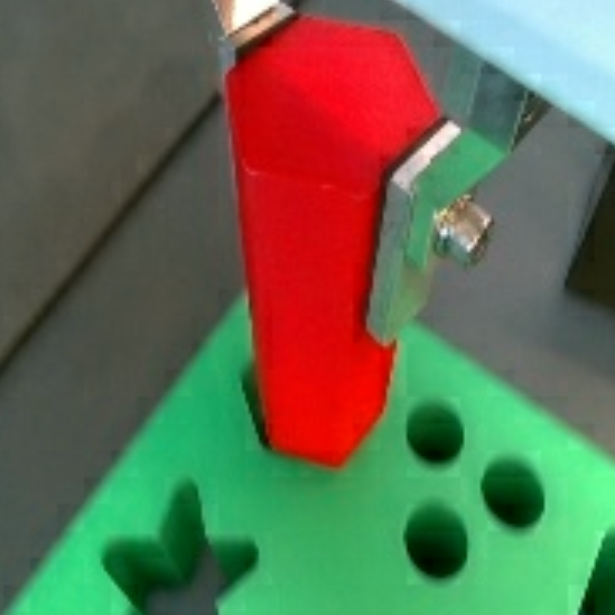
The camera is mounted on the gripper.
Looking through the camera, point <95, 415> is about 10.3 in away.
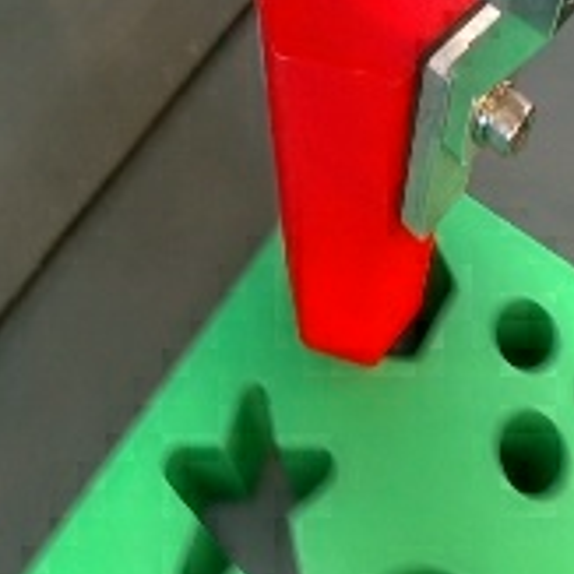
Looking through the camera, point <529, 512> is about 6.4 in away.
